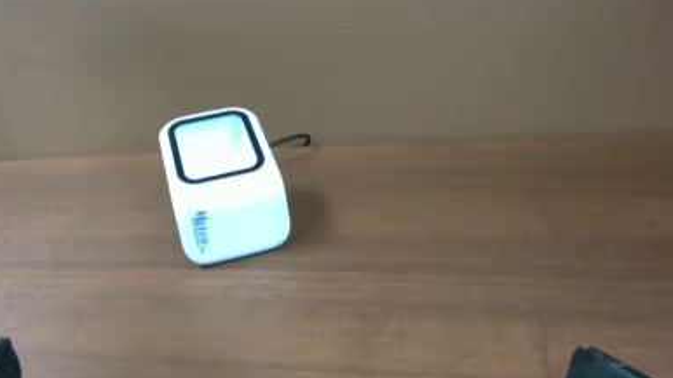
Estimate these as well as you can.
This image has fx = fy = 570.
What distance is the spot at pixel (77,208) from the camera at? Use centimeters. Format: JSON
Answer:
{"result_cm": 55.4}
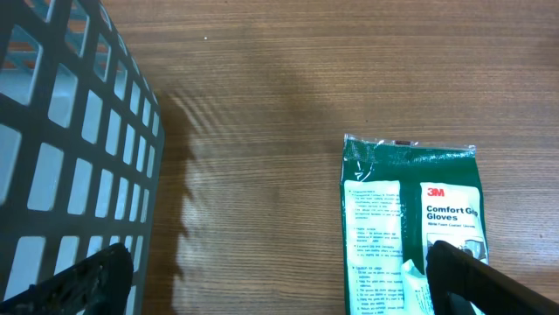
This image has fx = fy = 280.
What distance is the spot at pixel (116,230) from the camera at? Use centimeters. Format: JSON
Answer:
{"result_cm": 17.9}
